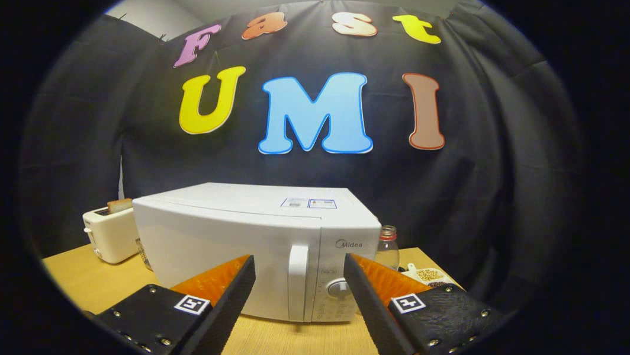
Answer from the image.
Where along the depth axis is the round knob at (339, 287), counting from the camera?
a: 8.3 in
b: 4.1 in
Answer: a
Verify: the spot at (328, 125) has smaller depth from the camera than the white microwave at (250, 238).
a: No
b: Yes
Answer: a
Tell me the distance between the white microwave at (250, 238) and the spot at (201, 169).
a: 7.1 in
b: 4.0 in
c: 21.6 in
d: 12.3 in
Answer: c
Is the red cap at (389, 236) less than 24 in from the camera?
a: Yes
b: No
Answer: a
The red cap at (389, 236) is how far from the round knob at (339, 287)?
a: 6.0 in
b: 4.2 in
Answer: b
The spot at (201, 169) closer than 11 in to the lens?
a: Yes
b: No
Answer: b
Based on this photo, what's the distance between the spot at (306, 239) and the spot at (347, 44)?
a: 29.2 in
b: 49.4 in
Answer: a
